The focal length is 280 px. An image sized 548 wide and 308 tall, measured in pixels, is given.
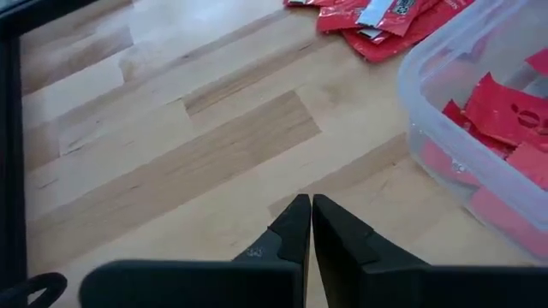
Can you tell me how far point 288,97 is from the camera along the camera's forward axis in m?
0.214

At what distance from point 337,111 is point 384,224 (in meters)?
0.085

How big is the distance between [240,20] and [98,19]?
0.536ft

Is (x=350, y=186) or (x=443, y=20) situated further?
(x=443, y=20)

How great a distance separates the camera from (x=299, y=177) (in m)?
0.186

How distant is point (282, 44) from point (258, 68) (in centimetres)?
3.1

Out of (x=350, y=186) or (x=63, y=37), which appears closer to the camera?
(x=350, y=186)

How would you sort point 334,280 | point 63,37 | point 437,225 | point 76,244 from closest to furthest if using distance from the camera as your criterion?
1. point 334,280
2. point 437,225
3. point 76,244
4. point 63,37

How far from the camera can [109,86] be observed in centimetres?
25.0

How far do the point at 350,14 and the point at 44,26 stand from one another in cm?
33.0

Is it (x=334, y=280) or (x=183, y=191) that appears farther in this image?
(x=183, y=191)

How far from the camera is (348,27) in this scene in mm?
225

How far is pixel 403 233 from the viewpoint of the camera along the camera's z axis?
0.161m

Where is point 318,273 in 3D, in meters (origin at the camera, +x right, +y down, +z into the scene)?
(0.024, 0.067, 0.159)

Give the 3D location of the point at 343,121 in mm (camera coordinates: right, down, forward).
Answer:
(48, -25, 198)

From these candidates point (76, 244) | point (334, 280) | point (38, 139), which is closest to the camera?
point (334, 280)

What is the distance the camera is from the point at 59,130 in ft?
0.779

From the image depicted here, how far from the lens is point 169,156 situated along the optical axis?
0.209 m

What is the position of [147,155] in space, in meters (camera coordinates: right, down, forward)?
(-0.099, -0.001, 0.212)

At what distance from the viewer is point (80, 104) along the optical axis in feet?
0.809

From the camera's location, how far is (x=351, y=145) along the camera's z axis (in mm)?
189

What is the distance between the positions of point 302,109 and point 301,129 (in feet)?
0.056

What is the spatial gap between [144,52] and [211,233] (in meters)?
0.191
